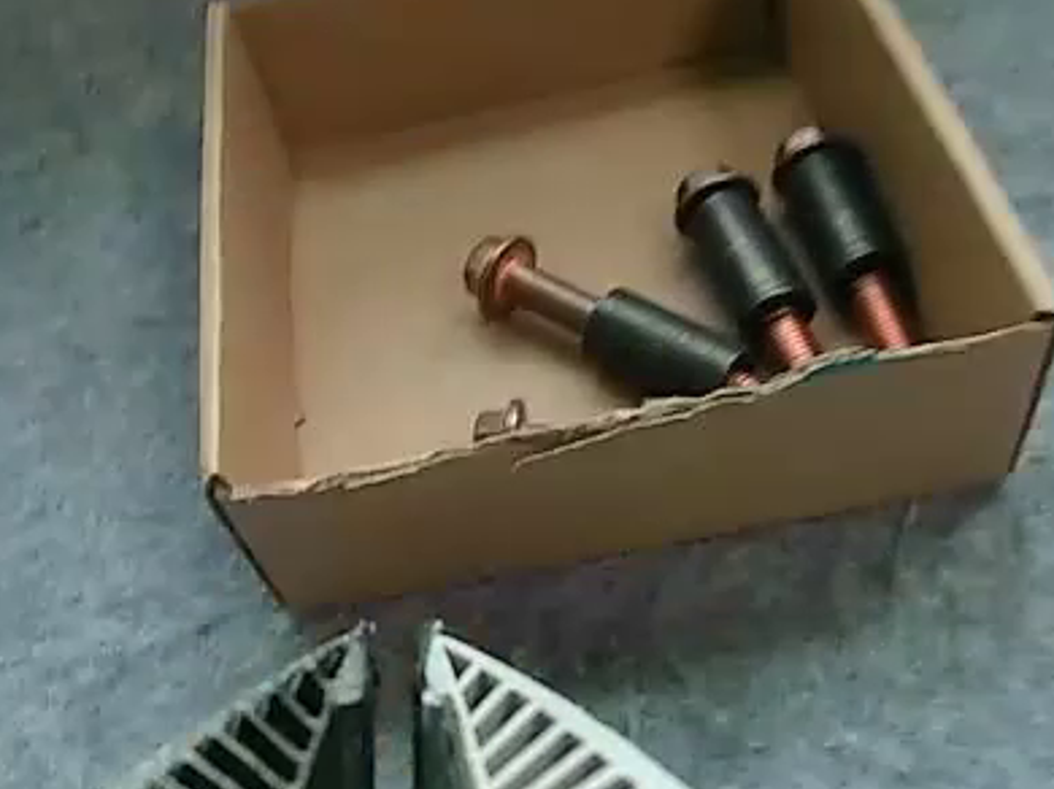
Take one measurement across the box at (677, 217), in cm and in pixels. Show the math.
True span ~ 15.1 cm
Edges: (200, 307), (984, 160)
Apparent span = sqrt((984 - 200)**2 + (307 - 160)**2) = 798 px
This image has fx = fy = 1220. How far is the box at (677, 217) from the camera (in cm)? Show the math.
Distance = focal length * true span / apparent span = 1220 * 15.1 / 798 = 23.1 cm
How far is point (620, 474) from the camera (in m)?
0.224
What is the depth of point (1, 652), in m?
0.270
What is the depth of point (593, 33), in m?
0.322
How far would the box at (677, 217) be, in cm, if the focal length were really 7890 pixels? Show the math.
Distance = focal length * true span / apparent span = 7890 * 15.1 / 798 = 149.3 cm
